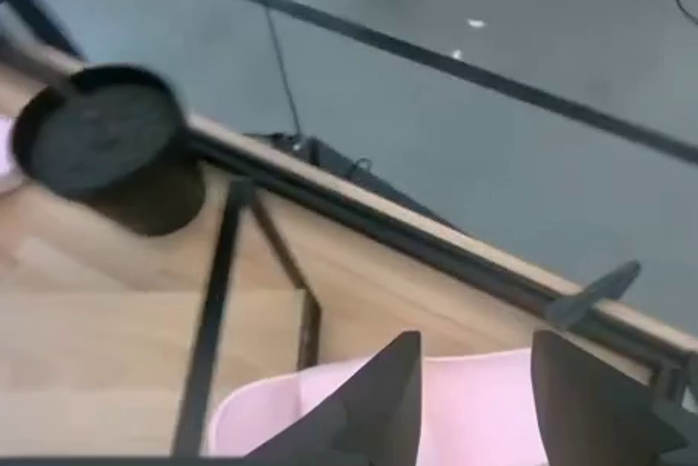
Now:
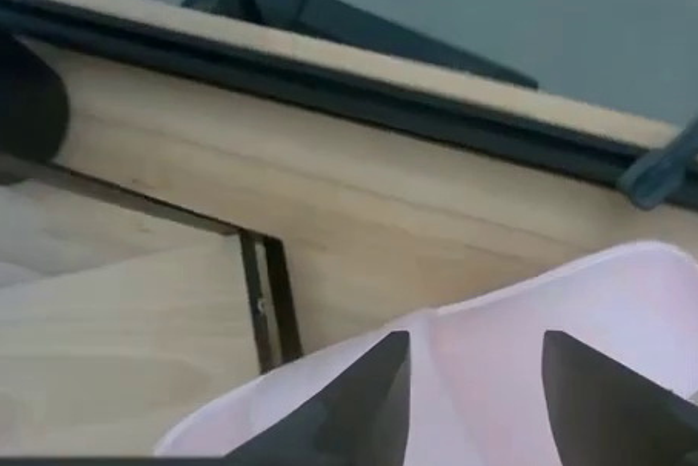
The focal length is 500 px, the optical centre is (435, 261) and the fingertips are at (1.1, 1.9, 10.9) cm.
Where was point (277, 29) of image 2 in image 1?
[349, 183]
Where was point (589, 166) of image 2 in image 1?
[527, 299]
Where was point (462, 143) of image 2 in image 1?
[454, 272]
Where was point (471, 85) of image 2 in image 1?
[468, 241]
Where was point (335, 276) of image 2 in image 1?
[348, 337]
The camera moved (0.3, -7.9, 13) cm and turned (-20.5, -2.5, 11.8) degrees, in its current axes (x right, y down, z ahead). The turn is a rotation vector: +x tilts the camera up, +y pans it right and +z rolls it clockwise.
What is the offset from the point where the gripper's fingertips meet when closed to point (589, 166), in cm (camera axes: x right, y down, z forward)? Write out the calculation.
Match in image 1: (527, 299)
Lens distortion: small
Corrected for the turn = (527, 299) rotated by (20.5, 2.5, -11.8) degrees = (542, 93)
Disparity in y = 93 - 166 = -73 px
Pixels from centre = 93 - 261 = -168 px
Depth = (focal length * move down - pixels from centre * move ahead) / disparity = (500 * (-7.9) - (-168) * 13) / (-73) = (-3950 - (-2184)) / (-73) = -1766 / (-73) = 24.2 cm
Right of the camera = (x - centre x) * depth / focal length = (589 - 435) * 24.2 / 500 = 7.5 cm
Down from the camera = (y - centre y) * depth / focal length = (166 - 261) * 24.2 / 500 = -4.6 cm
Offset = (right, down, depth) - fingertips = (7.5, -4.6, 24.2) - (1.1, 1.9, 10.9) = (6.4, -6.5, 13.3) cm
Would the fingertips close on that exact spot? no
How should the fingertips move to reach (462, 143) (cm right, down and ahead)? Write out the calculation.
Match in image 1: (454, 272)
Lens distortion: small
Corrected for the turn = (454, 272) rotated by (20.5, 2.5, -11.8) degrees = (460, 81)
Disparity in y = 81 - 143 = -62 px
Pixels from centre = 81 - 261 = -180 px
Depth = (focal length * move down - pixels from centre * move ahead) / disparity = (500 * (-7.9) - (-180) * 13) / (-62) = (-3950 - (-2340)) / (-62) = -1610 / (-62) = 26.0 cm
Right of the camera = (x - centre x) * depth / focal length = (462 - 435) * 26.0 / 500 = 1.4 cm
Down from the camera = (y - centre y) * depth / focal length = (143 - 261) * 26.0 / 500 = -6.1 cm
Offset = (right, down, depth) - fingertips = (1.4, -6.1, 26.0) - (1.1, 1.9, 10.9) = (0.3, -8.0, 15.1) cm
Would the fingertips close on that exact spot? no
